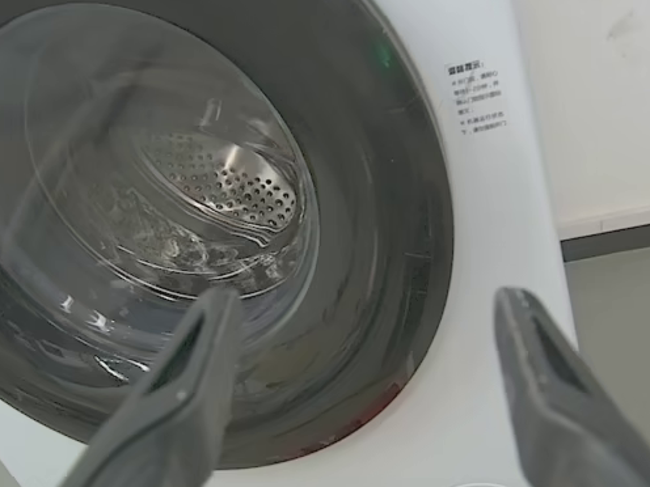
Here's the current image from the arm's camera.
I'd like the distance from the camera to pixel column 613, row 60. Report lengths in millimeters. No need to be exact.
949 mm
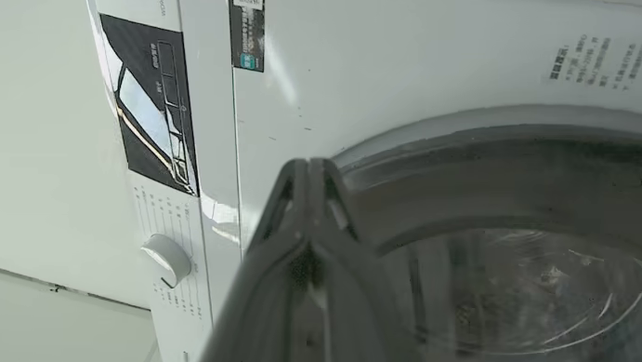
I'd like the distance from the camera to pixel column 184, row 40. Report lengths in millimeters. No need to be exact.
330 mm
